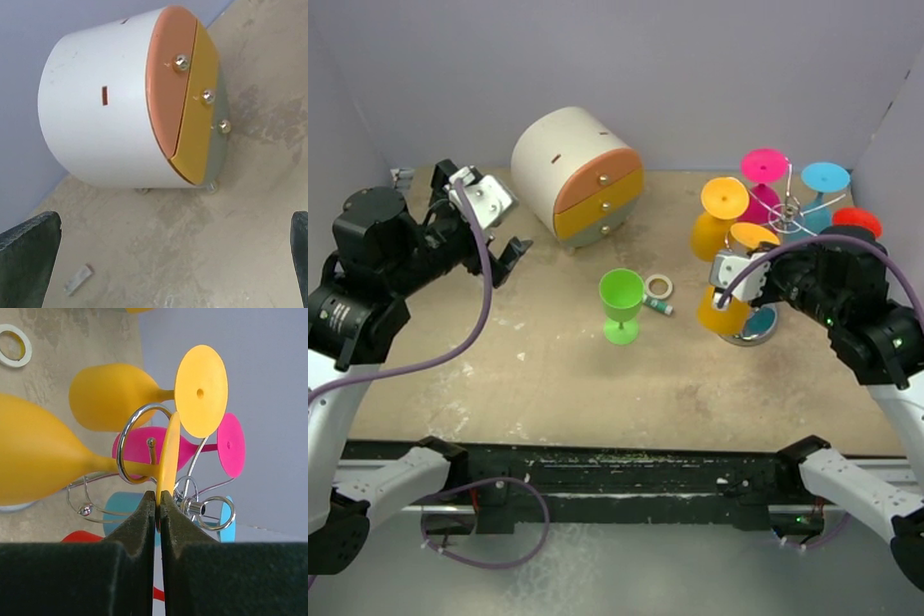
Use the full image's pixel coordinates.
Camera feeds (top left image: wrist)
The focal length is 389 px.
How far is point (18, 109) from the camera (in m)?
0.637
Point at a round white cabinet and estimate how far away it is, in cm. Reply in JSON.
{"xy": [133, 108], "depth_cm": 43.1}
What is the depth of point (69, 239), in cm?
68.1
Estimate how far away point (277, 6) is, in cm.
73.6
